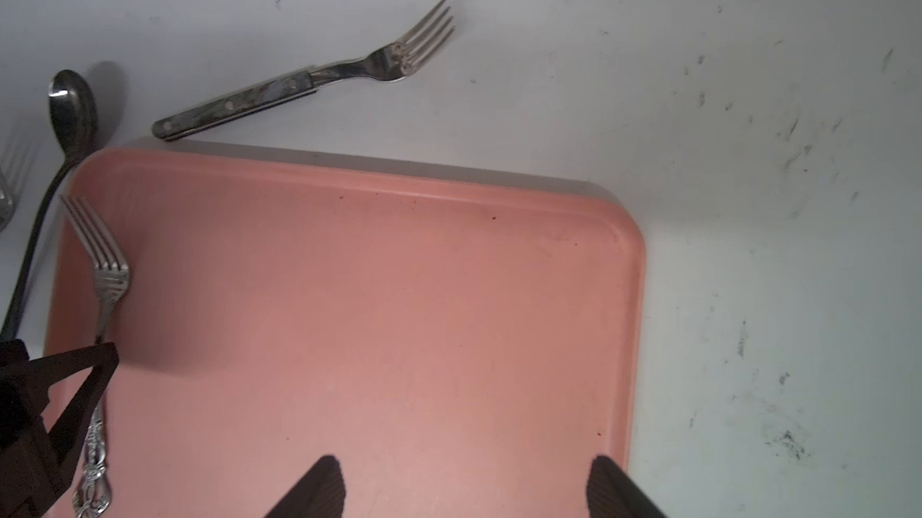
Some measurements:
[INFO] left-right and up-down from the tool axis to the silver spoon: Left 26.4 cm / up 7.9 cm.
[INFO] fingertips to the silver fork @ (390, 63) along approach axis: 21.5 cm.
[INFO] left-right and up-down from the tool axis to the silver fork @ (390, 63): Left 5.2 cm / up 9.7 cm.
